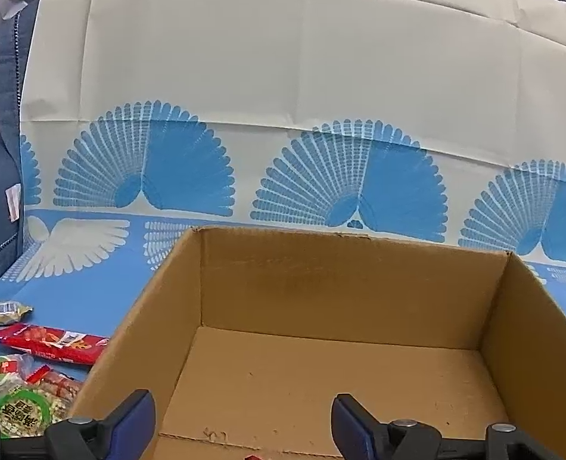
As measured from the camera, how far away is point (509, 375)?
1.043ft

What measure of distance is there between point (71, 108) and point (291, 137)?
321 millimetres

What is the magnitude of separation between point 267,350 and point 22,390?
0.697ft

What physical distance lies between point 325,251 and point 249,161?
279mm

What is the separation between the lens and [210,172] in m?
0.603

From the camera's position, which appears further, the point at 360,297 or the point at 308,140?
the point at 308,140

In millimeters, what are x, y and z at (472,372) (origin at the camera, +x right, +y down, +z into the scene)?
(170, 119, 353)

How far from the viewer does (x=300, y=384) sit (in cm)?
33.7

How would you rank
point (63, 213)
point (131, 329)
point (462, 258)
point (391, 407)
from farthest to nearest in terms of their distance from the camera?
point (63, 213) → point (462, 258) → point (391, 407) → point (131, 329)

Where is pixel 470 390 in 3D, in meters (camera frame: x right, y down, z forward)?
(0.161, 0.129, 0.333)

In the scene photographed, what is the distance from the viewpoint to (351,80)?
0.575m

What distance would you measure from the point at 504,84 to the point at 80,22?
2.029 ft

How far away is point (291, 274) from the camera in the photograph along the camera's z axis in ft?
1.197

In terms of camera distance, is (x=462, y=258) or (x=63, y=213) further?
(x=63, y=213)

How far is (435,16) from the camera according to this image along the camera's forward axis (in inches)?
21.70

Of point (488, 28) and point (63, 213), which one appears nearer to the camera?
point (488, 28)

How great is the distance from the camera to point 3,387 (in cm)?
30.8

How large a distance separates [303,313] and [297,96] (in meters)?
0.323

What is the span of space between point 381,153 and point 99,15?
0.452 meters

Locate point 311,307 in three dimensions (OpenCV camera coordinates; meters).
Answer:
(0.025, 0.066, 0.376)

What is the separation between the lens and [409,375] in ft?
1.152

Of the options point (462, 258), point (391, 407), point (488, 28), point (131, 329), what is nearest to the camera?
point (131, 329)

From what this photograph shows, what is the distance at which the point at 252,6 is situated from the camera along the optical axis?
1.833 ft
